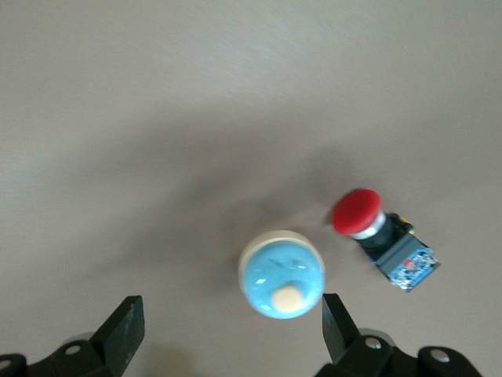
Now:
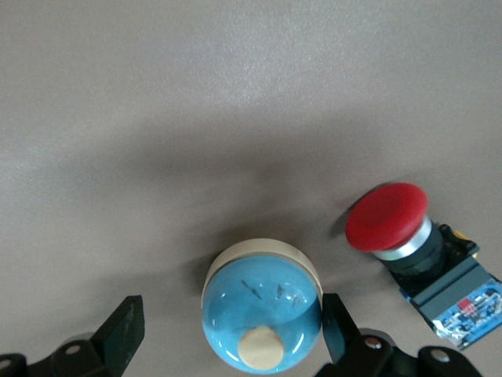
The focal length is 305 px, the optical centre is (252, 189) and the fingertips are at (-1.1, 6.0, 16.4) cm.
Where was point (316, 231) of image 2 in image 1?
[311, 223]
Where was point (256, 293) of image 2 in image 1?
[279, 265]
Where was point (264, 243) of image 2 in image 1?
[279, 233]
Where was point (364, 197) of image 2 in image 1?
[341, 199]
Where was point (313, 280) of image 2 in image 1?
[314, 254]
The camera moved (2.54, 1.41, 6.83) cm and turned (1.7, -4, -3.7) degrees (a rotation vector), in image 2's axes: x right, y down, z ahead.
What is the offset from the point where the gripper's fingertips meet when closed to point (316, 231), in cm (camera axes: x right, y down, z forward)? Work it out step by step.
Match in image 1: (311, 223)
Lens distortion: small
Corrected for the turn = (311, 223) rotated by (-1.7, 4, 3.7) degrees = (331, 237)
Shift in x = 331 - 316 = 15 px
Pixels from centre = 331 - 252 = 79 px
Depth = (focal length × move right - pixels from centre × move ahead) / shift = (305 × 2.54 - 79 × 6.83) / 15 = (774.7 - 539.57) / 15 = 235.13 / 15 = 15.7 cm
Right of the camera = (x - centre x) × depth / focal length = (316 - 252) × 15.7 / 305 = 3.3 cm
Down from the camera = (y - centre y) × depth / focal length = (231 - 189) × 15.7 / 305 = 2.2 cm
Offset = (right, down, depth) - fingertips = (3.3, 2.2, 15.7) - (-1.1, 6.0, 16.4) = (4.4, -3.8, -0.7) cm
Between the fingers? no
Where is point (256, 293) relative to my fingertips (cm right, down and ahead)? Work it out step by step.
Match in image 1: (279, 265)
Lens distortion: small
Corrected for the turn = (279, 265) rotated by (-1.7, 4, 3.7) degrees = (296, 278)
Shift in x = 296 - 256 = 40 px
Pixels from centre = 296 - 252 = 44 px
Depth = (focal length × move right - pixels from centre × move ahead) / shift = (305 × 2.54 - 44 × 6.83) / 40 = (774.7 - 300.52) / 40 = 474.18 / 40 = 11.9 cm
Right of the camera = (x - centre x) × depth / focal length = (256 - 252) × 11.9 / 305 = 0.2 cm
Down from the camera = (y - centre y) × depth / focal length = (293 - 189) × 11.9 / 305 = 4.1 cm
Offset = (right, down, depth) - fingertips = (0.2, 4.1, 11.9) - (-1.1, 6.0, 16.4) = (1.3, -1.9, -4.5) cm
Between the fingers? no
